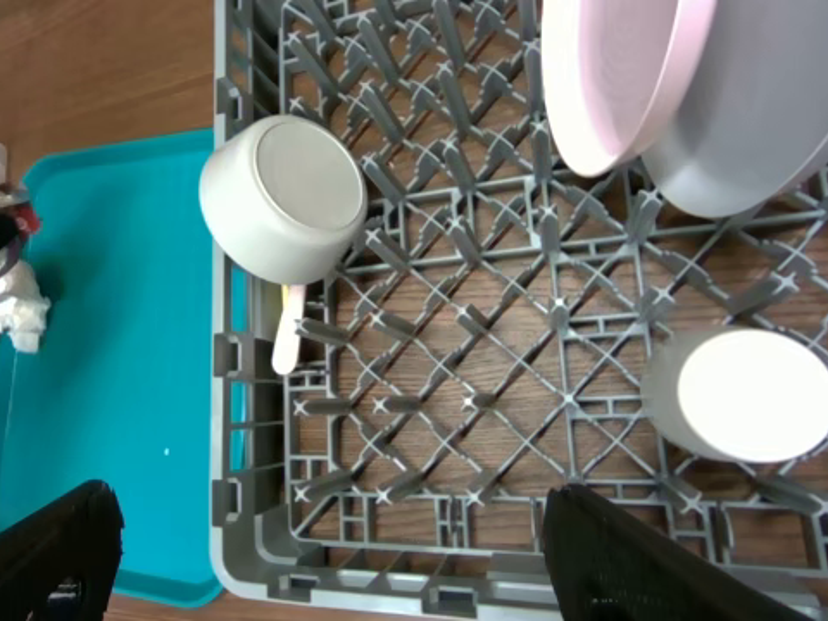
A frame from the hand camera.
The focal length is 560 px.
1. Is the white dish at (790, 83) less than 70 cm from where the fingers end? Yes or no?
Yes
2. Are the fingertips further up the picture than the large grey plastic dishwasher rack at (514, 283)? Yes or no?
No
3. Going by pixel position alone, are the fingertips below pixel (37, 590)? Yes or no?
No
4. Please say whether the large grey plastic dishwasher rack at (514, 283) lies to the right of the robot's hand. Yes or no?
Yes
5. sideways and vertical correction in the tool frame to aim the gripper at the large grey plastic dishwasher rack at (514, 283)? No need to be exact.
Right by 12 cm, down by 7 cm
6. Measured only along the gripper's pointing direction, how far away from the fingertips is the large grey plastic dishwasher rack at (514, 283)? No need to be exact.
28 cm
